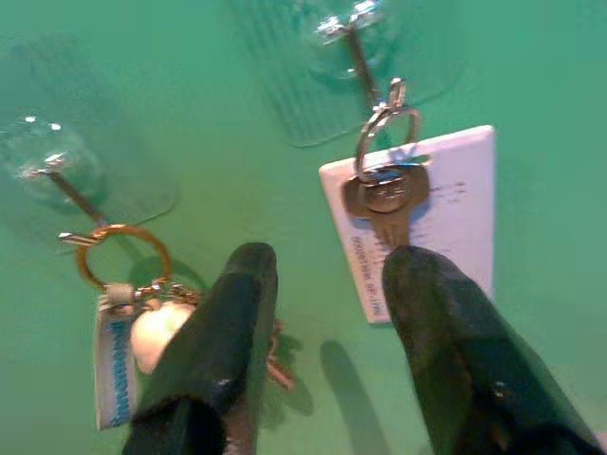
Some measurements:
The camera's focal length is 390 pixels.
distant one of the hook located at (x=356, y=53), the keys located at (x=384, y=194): The keys
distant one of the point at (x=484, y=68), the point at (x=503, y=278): The point at (x=503, y=278)
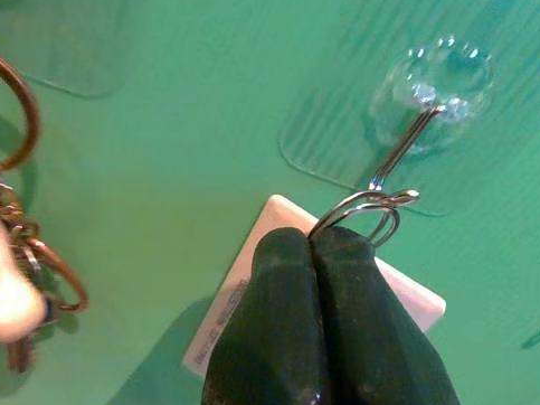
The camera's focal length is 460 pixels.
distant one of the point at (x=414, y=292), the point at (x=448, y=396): The point at (x=414, y=292)
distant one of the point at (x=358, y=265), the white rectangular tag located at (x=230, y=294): The white rectangular tag located at (x=230, y=294)
